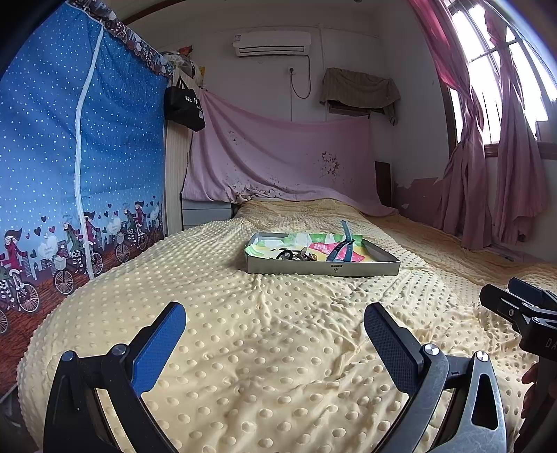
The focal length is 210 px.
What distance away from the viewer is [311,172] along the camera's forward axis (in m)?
1.854

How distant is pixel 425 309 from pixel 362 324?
0.139 meters

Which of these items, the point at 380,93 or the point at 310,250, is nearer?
the point at 310,250

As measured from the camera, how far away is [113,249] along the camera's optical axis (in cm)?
77.3

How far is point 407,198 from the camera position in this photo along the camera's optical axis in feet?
5.408

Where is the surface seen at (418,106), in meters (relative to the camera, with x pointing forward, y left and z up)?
(1.216, -1.196, 1.134)

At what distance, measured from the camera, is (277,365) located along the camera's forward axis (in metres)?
0.205

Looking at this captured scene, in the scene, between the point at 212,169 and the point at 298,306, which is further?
the point at 212,169

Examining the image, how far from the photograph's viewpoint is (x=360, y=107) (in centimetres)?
164.1

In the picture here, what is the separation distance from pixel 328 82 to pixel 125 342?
229.1 centimetres

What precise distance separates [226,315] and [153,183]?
112.2cm

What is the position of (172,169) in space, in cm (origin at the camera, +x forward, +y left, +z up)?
(142.0, 77.0, 55.2)

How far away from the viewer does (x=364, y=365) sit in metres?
0.194

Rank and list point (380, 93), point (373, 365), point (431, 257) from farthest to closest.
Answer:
point (380, 93) → point (431, 257) → point (373, 365)

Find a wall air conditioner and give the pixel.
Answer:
[272,43]

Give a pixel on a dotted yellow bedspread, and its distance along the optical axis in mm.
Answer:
(278,331), 264 mm

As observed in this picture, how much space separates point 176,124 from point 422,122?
6.446 ft

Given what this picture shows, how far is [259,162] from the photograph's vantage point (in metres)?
1.763

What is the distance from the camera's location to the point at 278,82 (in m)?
1.727
